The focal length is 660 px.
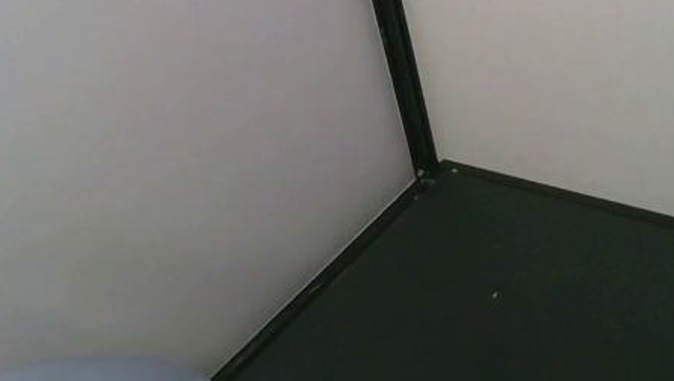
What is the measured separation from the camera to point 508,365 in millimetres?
673

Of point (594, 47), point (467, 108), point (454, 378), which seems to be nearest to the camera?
point (454, 378)

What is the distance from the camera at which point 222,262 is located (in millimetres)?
805

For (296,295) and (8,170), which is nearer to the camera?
(8,170)

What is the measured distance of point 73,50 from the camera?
2.004 feet

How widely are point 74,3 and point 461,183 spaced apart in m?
0.565

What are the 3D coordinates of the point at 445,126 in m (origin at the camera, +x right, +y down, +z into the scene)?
(0.161, -0.096, 0.971)

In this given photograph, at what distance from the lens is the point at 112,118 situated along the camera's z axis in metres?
0.657

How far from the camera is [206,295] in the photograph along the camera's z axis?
79.9cm

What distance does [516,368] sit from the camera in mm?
666

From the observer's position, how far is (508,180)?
0.912 metres

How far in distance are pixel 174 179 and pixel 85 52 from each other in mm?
172

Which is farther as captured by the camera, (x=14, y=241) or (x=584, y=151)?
(x=584, y=151)

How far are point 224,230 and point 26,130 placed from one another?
269 millimetres

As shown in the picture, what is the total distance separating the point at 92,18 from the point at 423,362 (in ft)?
1.581

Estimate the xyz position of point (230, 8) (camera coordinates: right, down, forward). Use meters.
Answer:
(-0.120, -0.205, 0.725)

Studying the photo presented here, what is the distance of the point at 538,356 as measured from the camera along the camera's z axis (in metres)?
0.670

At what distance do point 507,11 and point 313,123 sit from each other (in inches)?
11.09

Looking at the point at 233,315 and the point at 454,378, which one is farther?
the point at 233,315

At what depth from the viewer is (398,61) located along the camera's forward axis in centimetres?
92.9

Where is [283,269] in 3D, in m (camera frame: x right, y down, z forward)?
(-0.071, 0.104, 0.884)

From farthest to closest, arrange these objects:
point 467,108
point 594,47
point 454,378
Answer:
point 467,108, point 594,47, point 454,378

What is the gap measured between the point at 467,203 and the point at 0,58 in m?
0.591
